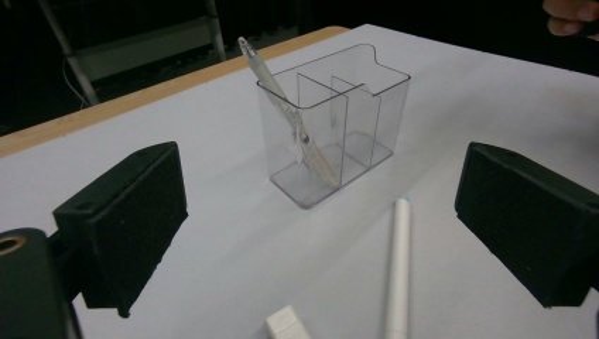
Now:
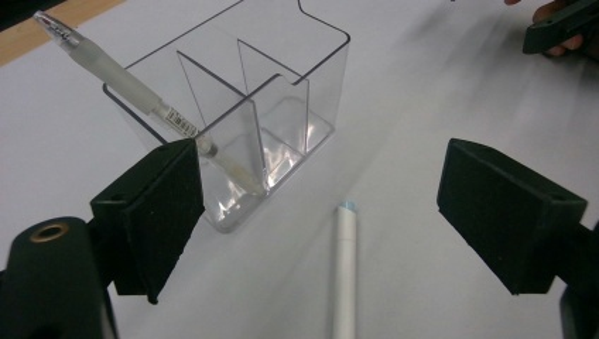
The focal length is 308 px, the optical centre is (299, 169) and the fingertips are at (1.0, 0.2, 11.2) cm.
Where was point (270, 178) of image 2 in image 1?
[342, 177]
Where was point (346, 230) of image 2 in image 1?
[403, 213]
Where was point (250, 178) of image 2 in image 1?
[329, 170]
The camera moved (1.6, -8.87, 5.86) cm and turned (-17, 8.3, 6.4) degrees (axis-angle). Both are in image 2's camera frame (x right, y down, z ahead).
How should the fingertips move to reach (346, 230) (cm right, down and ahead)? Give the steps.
Same point in image 1: (403, 213)
Lens distortion: small
Without the rotation = (403, 213) rotated by (17, -8.3, -6.4) degrees = (355, 112)
Parallax in y = 112 - 230 = -118 px
Pixels from centre = 112 - 169 = -57 px
Depth = (focal length · move down - pixels from centre · move ahead) / parallax = (308 · (-8.87) - (-57) · 5.86) / (-118) = (-2731.96 - (-334.02)) / (-118) = -2397.94 / (-118) = 20.3 cm
Right of the camera = (x - centre x) · depth / focal length = (346 - 299) · 20.3 / 308 = 3.1 cm
Down from the camera = (y - centre y) · depth / focal length = (230 - 169) · 20.3 / 308 = 4.0 cm
Offset = (right, down, depth) - fingertips = (3.1, 4.0, 20.3) - (1.0, 0.2, 11.2) = (2.1, 3.8, 9.1) cm
Between the fingers? no
